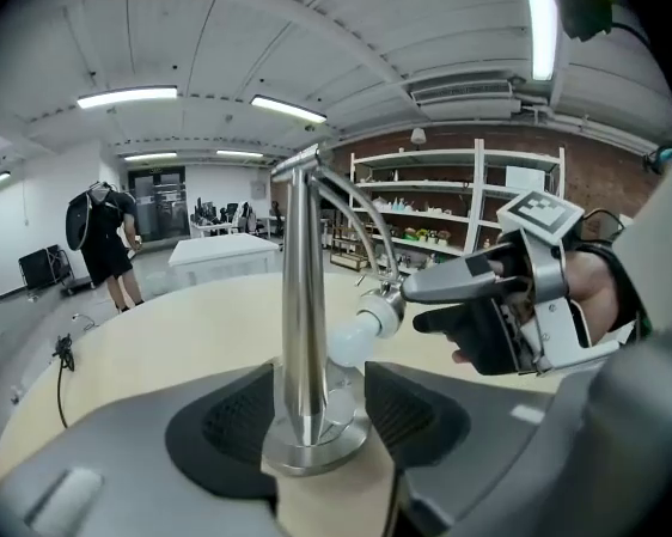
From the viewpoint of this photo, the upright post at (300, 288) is 11 cm away.
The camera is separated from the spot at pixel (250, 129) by 340 cm.
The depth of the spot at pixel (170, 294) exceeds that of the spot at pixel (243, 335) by 12 cm.
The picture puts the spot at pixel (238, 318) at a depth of 35 cm.
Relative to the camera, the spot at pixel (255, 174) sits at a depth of 506 cm.
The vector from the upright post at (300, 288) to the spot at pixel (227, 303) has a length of 40 cm.
